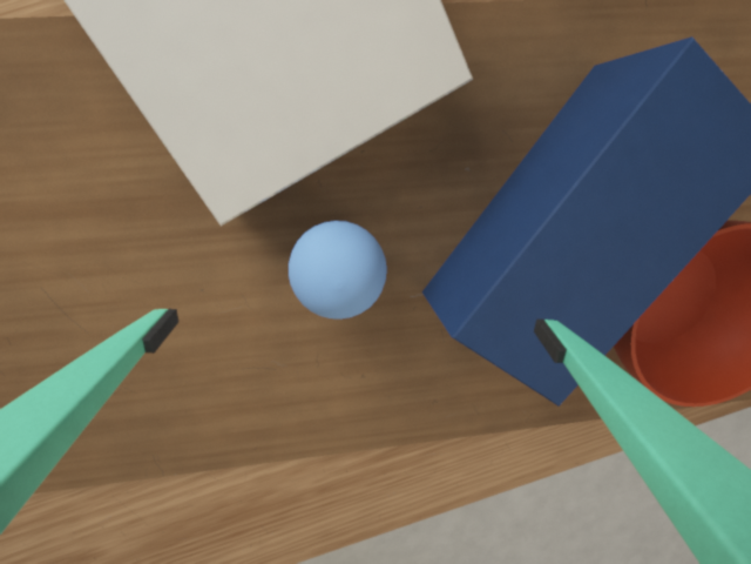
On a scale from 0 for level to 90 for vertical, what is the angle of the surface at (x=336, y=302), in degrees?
22
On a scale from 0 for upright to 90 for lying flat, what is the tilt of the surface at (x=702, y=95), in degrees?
90
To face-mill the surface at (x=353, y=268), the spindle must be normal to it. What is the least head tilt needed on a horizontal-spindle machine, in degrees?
66
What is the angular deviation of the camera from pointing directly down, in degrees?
19
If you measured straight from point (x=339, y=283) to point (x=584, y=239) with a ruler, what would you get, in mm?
94
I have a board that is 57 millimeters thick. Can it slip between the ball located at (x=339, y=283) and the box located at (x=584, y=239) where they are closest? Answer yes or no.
no
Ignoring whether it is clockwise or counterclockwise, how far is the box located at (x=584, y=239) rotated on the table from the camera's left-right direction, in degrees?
54
